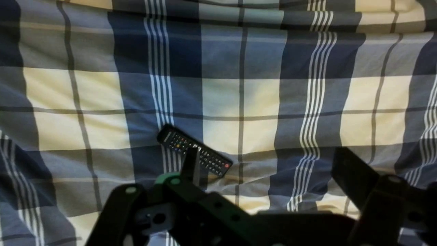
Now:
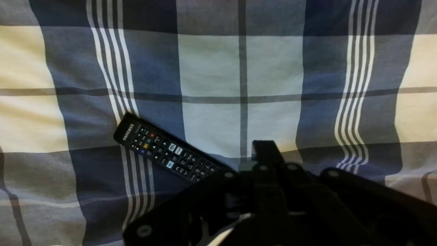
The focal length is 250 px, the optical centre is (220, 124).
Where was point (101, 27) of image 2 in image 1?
[156, 74]
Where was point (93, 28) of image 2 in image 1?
[151, 75]
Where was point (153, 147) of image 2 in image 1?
[183, 146]
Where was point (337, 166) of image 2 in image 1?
[300, 161]
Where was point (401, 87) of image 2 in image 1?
[344, 110]
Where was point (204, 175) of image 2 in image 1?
[214, 165]
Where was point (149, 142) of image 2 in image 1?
[180, 143]
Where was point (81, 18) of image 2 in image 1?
[144, 69]
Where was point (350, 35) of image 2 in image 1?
[309, 78]
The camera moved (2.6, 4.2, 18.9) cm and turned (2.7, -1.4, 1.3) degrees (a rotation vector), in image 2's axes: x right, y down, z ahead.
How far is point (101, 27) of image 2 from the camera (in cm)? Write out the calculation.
Match in image 1: (156, 74)
Lens distortion: small
Corrected for the turn = (156, 74) rotated by (-2.7, 1.4, -1.3) degrees = (162, 88)
Parallax in x = 162 - 101 = 61 px
Pixels from centre = 162 - 220 = -58 px
Depth = (focal length · move right - pixels from centre · move ahead) / parallax = (250 · 2.6 - (-58) · 18.9) / 61 = (650 - (-1096.2)) / 61 = 1746.2 / 61 = 28.6 cm
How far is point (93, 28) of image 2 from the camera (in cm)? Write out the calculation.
Match in image 1: (151, 75)
Lens distortion: small
Corrected for the turn = (151, 75) rotated by (-2.7, 1.4, -1.3) degrees = (157, 89)
Parallax in x = 157 - 93 = 64 px
Pixels from centre = 157 - 220 = -63 px
Depth = (focal length · move right - pixels from centre · move ahead) / parallax = (250 · 2.6 - (-63) · 18.9) / 64 = (650 - (-1190.7)) / 64 = 1840.7 / 64 = 28.8 cm
